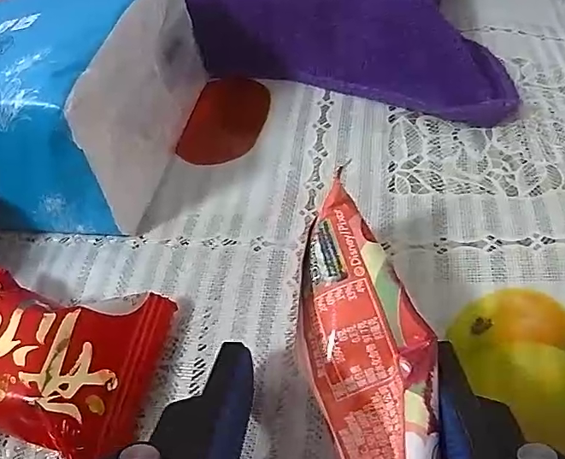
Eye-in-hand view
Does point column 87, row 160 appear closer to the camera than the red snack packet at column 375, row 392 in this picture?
No.

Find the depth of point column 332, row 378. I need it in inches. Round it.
4 in.

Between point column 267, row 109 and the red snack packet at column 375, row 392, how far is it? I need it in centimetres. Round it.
13 cm.

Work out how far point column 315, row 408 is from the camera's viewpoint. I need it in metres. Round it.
0.12 m.

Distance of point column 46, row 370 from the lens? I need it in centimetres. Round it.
12 cm.

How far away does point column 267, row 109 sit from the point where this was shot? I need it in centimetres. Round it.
20 cm.

